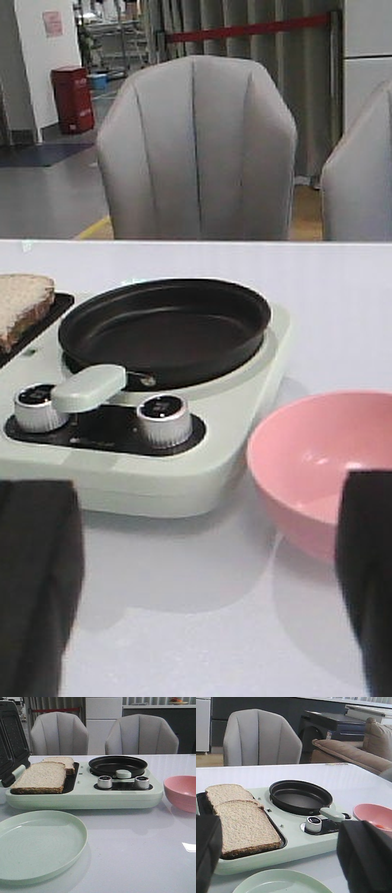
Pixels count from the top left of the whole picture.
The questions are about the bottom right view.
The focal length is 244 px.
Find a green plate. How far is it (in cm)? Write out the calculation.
Pixel: (284, 889)
Edge pixels: (235, 888), (328, 888)
Apparent size = 328 - 235 = 93 px
Real size ≈ 15.6 cm
Depth = focal length × real size / apparent size = 244 × 15.6 / 93 = 40.9 cm
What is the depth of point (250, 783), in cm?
84.0
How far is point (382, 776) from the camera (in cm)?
111.4
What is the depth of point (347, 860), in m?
0.10
